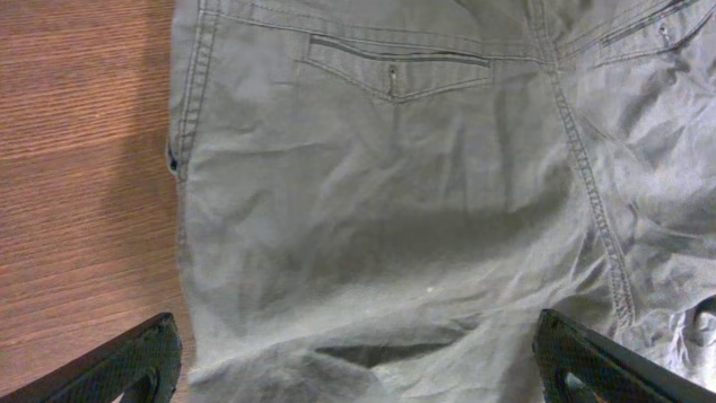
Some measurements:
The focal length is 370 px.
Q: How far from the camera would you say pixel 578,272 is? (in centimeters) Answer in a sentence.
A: Pixel 578,272 is at a depth of 29.3 centimeters.
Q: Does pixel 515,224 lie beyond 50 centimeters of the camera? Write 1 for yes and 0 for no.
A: 0
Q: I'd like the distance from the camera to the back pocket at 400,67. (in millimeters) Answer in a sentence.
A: From the lens, the back pocket at 400,67 is about 256 millimeters away.
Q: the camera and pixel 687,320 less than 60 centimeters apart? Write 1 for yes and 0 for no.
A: 1
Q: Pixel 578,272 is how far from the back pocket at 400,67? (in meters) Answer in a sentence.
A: The back pocket at 400,67 and pixel 578,272 are 0.215 meters apart.
